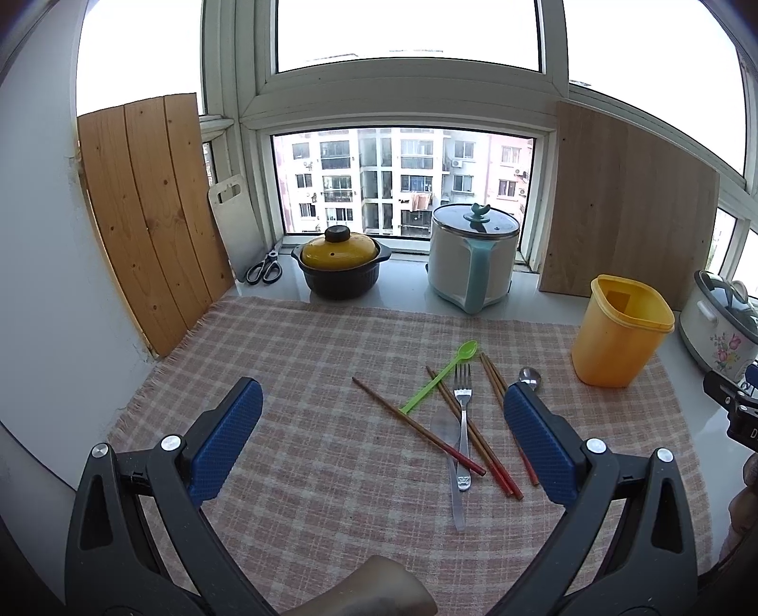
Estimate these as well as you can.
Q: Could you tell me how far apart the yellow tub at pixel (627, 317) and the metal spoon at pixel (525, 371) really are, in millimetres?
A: 177 millimetres
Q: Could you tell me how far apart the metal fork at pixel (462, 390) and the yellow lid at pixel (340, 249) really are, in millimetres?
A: 321 millimetres
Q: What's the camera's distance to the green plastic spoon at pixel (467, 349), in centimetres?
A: 43.1 centimetres
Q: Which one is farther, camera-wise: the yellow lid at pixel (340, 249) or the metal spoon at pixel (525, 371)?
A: The yellow lid
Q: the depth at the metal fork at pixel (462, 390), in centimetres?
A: 37.4 centimetres
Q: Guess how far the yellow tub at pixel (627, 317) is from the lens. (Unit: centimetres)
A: 26.8 centimetres
